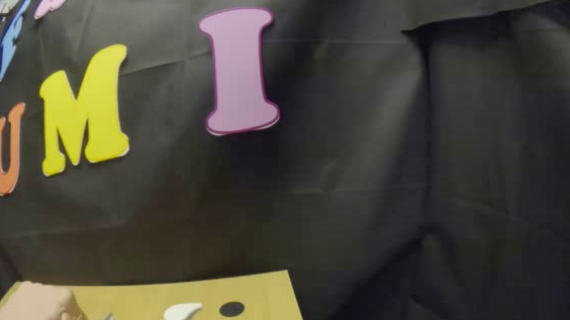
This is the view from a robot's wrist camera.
Looking at this photo, is the point at (420, 39) or the point at (505, 100) farther from where the picture was taken? Tell me briefly. The farther one is the point at (420, 39).
Compute the depth of the point at (214, 145) in camera coordinates. Tell me briefly. Roughly 691 millimeters from the viewpoint.
Estimate the distance between the camera and the point at (215, 215). Tell me briefly. Somewhere near 705 millimeters.
The point at (184, 308) — depth? Tell me briefly. I'd say 298 millimeters.
